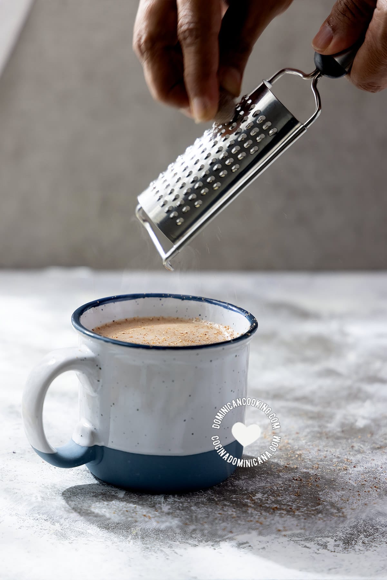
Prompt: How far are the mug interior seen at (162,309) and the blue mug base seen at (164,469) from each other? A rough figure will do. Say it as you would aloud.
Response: four inches

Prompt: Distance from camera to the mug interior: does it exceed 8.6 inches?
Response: yes

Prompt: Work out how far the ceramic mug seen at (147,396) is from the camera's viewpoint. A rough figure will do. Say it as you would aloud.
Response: sixteen inches

